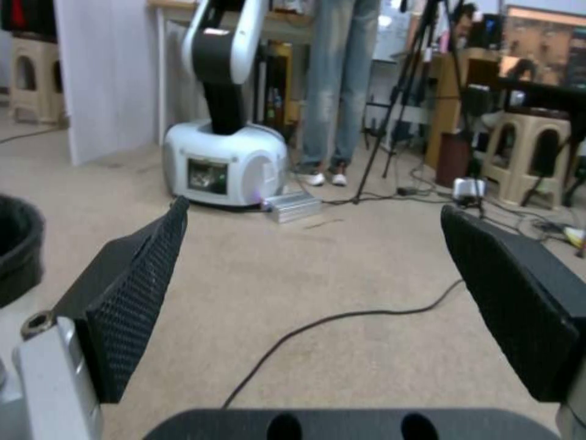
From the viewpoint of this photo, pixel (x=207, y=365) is 56 cm away.
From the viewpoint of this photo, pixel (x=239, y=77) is 108 cm away.
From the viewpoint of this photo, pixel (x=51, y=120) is 209 cm away.
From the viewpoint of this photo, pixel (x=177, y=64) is 216 cm away.
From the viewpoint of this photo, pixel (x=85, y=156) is 152 cm away.
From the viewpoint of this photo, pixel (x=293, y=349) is 62 cm away.
